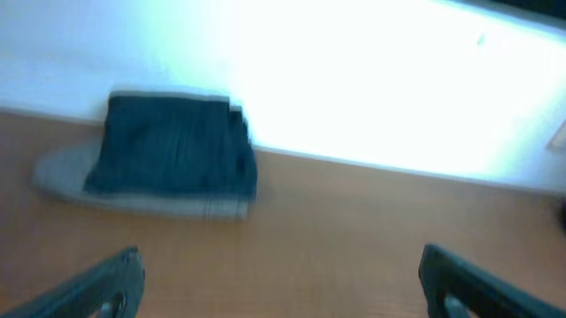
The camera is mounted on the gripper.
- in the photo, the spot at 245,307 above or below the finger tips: Below.
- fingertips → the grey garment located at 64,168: 45 cm.
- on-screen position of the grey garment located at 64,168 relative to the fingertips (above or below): Above.
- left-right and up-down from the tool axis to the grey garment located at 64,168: 32 cm left and 12 cm down.
